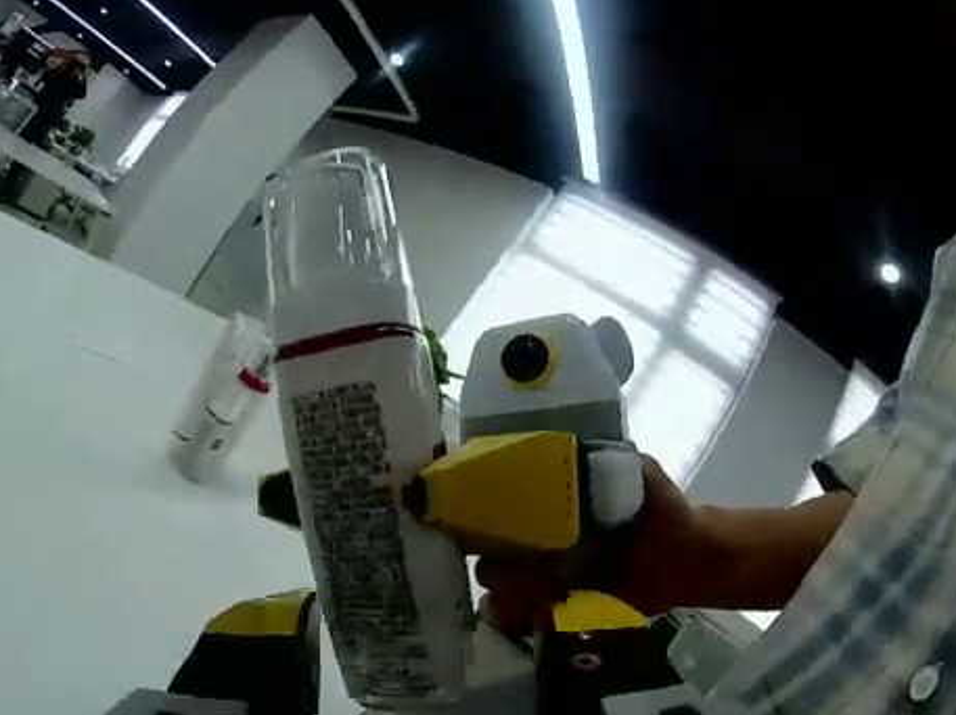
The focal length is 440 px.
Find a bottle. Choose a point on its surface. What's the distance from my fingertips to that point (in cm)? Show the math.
Where the fingertips would meet: pixel (412, 560), depth ~ 12.4 cm
Bottle: pixel (360, 406), depth ~ 8.0 cm
Ahead = object depth - fingertip depth = 8.0 - 12.4 = -4.4 cm
Right of the fingertips ~ -0.8 cm
Down from the fingertips ~ -4.7 cm
Straight-line distance = sqrt(ahead**2 + right**2 + down**2) = sqrt((-4.4)**2 + (-0.8)**2 + (-4.7)**2) = 6.5 cm
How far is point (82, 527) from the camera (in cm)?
25.3
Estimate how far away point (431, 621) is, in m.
0.077
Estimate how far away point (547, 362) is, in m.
0.186
